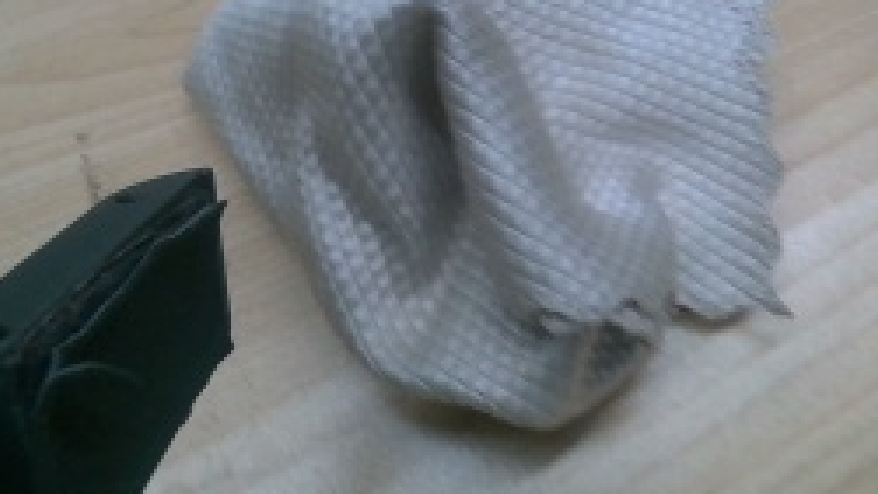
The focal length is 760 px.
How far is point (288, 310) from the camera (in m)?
0.15
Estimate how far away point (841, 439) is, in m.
0.14
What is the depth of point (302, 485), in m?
0.13
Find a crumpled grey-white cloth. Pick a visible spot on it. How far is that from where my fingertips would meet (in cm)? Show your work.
Where the fingertips would meet: pixel (551, 205), depth ≈ 11.4 cm
Crumpled grey-white cloth: pixel (515, 169), depth ≈ 11.9 cm
Forward = object depth - fingertip depth = 11.9 - 11.4 = 0.5 cm
Right of the fingertips ≈ -0.5 cm
Down from the fingertips ≈ -0.5 cm
Distance = √(forward² + right² + down²) = √(0.5² + (-0.5)² + (-0.5)²) = 0.9 cm
